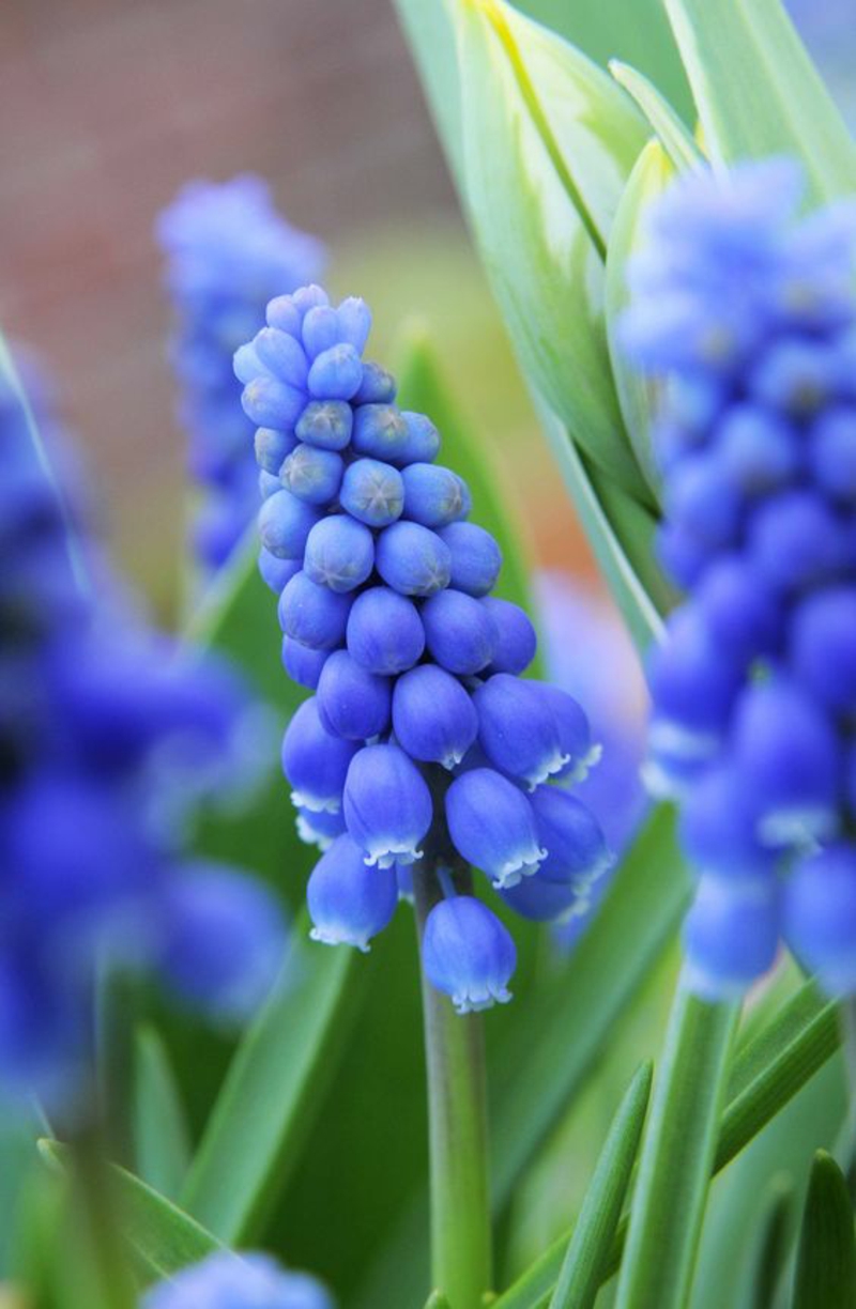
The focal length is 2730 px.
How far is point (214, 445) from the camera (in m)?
0.246
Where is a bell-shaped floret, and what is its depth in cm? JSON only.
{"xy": [786, 761], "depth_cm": 13.0}
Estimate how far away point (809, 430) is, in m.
0.133
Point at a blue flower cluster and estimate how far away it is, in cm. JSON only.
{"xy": [403, 664], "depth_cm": 16.5}
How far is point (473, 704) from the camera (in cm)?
16.8
